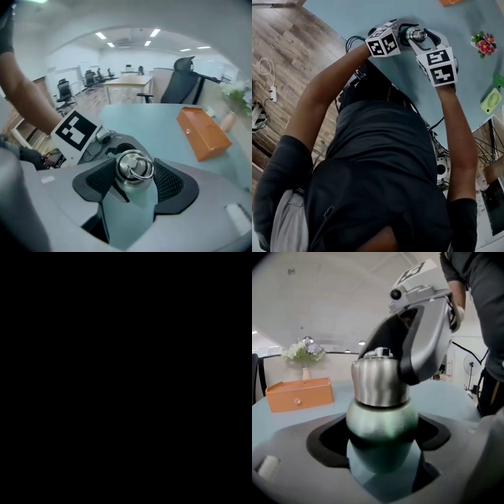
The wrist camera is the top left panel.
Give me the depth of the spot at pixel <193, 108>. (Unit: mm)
Approx. 280 mm
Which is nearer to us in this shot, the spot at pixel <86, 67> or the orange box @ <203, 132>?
The orange box @ <203, 132>
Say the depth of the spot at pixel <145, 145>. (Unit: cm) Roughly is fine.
Approx. 27 cm
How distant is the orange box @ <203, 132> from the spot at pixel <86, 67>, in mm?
Approx. 5323 mm
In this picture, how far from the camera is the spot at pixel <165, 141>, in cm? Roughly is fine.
Approx. 27 cm
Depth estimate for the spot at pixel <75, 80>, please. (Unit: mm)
Approx. 3060 mm
